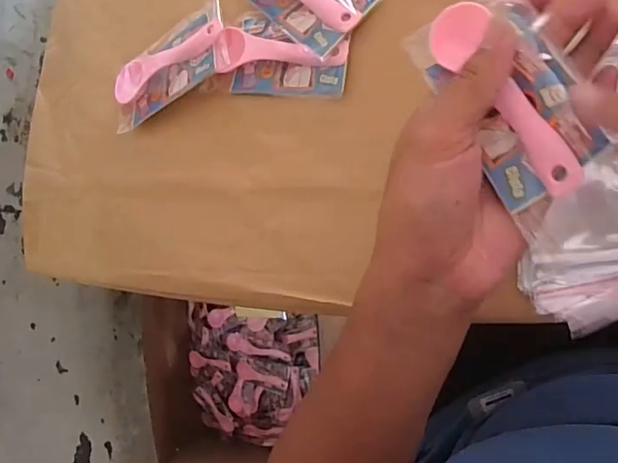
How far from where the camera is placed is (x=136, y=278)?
0.41m

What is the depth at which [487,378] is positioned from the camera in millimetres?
460

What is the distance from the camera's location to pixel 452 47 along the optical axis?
253mm

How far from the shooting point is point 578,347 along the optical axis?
0.44 metres

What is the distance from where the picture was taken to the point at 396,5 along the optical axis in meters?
0.36

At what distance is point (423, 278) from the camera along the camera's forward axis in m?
0.25

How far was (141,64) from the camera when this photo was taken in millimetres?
421

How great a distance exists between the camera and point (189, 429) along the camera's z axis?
3.743ft
